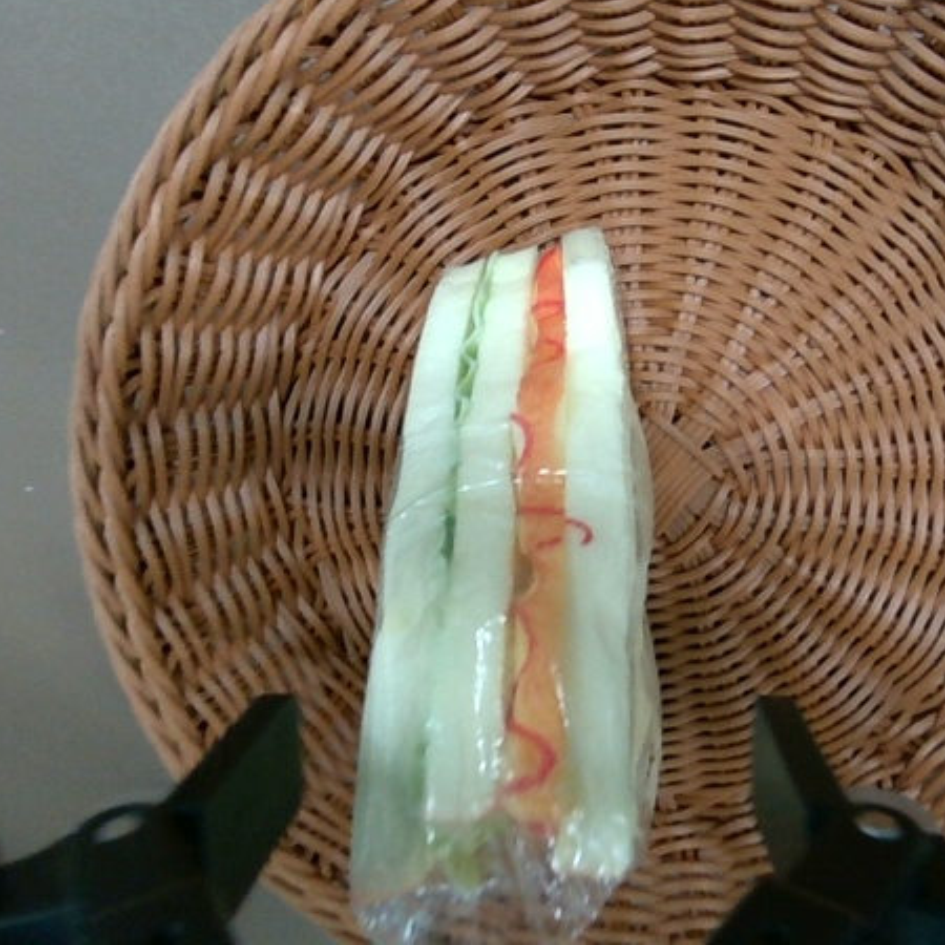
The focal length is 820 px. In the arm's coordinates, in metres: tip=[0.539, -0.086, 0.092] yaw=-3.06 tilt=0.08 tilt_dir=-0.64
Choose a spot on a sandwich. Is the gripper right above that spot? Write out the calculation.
Sandwich: pixel (513, 586)
Going straight down, the gripper lands at: (533, 712)
Error right in the image ≈ -0.002 m
Error up in the image ≈ 0.028 m
Image right, in the arm's axes = (cos(yaw), sin(yaw)) = (cos(-3.06), sin(-3.06)) = (-0.997, -0.082)
Image up, in the arm's axes = (-sin(yaw), cos(yaw)) = (0.082, -0.997)
Move = error right × image right + error up × image up = -0.002 × (-0.997, -0.082) + 0.028 × (0.082, -0.997) = (0.004, -0.028) m
New position = tip + move = (0.539, -0.086) + (0.004, -0.028) = (0.543, -0.114) m
Distance to move = √(0.004² + (-0.028)²) = 0.028 m
Lined up (within 0.02 m)? 0.028 ≥ 0.02, so no
